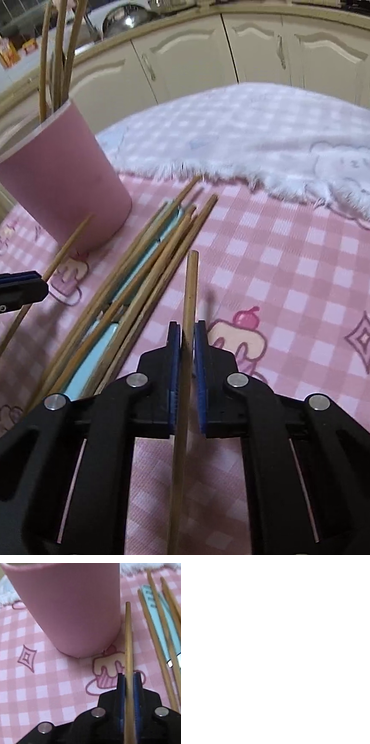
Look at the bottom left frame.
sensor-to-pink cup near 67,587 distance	0.087 m.
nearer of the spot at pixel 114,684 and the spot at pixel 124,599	The spot at pixel 114,684.
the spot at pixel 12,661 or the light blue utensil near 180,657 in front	The light blue utensil near 180,657.
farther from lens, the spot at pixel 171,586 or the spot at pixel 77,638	The spot at pixel 171,586.
